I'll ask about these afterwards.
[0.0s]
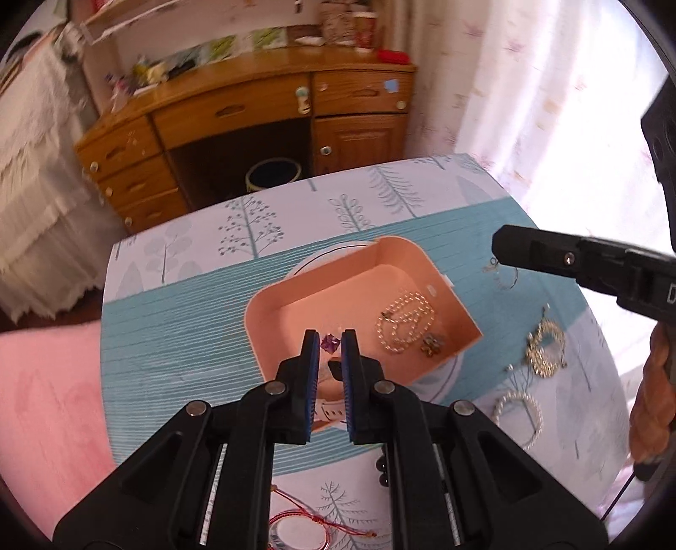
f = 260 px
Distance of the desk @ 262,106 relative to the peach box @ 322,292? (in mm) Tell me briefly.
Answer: About 654 mm, straight-line.
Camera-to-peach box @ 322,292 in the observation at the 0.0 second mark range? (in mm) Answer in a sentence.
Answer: It's 270 mm away.
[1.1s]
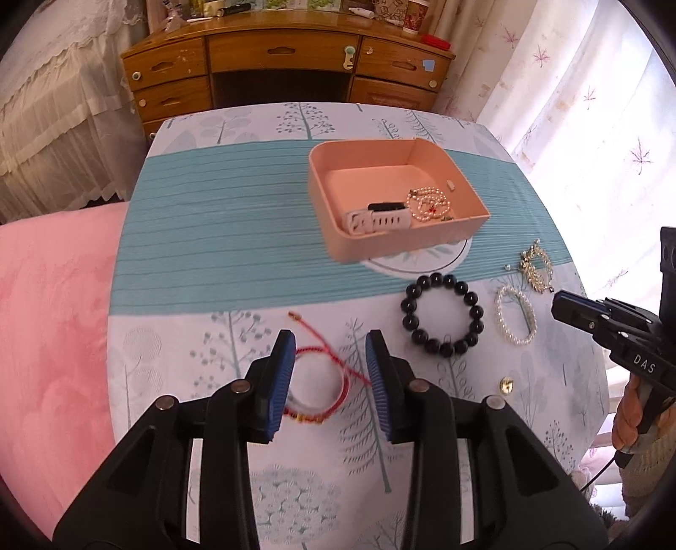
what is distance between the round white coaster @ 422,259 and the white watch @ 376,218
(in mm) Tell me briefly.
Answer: Approximately 85 mm.
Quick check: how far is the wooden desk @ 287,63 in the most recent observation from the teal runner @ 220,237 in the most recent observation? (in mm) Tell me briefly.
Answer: Straight line: 755 mm.
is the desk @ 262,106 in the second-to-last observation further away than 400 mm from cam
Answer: Yes.
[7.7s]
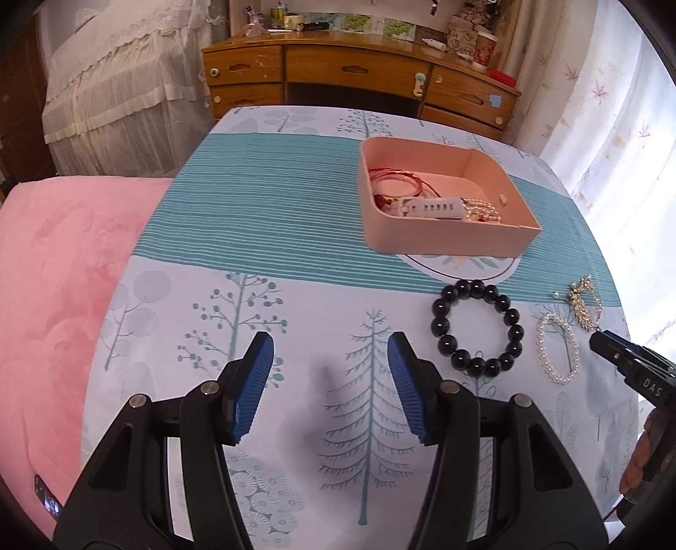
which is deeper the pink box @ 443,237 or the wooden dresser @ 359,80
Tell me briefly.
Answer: Probably the wooden dresser.
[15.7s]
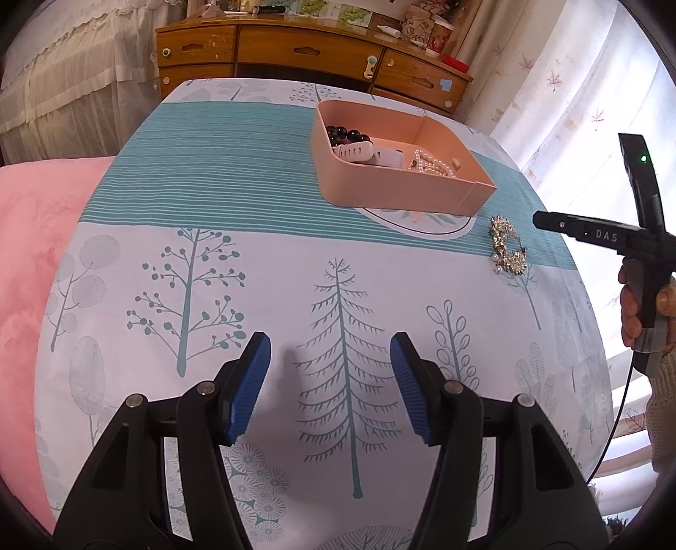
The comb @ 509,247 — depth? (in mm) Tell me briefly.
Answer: Estimated at 255 mm.
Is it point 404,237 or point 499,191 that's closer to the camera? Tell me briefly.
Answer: Closer: point 404,237
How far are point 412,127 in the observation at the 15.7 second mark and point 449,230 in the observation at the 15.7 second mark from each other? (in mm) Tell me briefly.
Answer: Looks like 152 mm.
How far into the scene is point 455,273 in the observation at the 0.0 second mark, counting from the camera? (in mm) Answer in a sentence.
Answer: The camera is 284 mm from point 455,273 in the observation at the 0.0 second mark.
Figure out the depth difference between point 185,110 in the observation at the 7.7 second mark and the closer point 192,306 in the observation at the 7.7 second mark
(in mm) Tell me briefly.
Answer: Just about 627 mm.
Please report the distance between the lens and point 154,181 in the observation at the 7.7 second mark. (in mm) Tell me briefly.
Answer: Close to 462 mm.
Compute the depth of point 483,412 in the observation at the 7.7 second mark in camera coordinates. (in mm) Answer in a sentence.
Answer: I'd estimate 64 mm.
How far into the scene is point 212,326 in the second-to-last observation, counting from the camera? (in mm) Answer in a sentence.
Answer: Point 212,326 in the second-to-last observation sits about 178 mm away.
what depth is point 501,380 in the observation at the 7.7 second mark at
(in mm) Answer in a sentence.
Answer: The depth is 162 mm.
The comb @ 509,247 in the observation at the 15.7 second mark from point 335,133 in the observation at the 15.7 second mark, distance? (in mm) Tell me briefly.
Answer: Around 236 mm.
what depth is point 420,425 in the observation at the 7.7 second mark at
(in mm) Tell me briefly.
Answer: Maybe 66 mm.
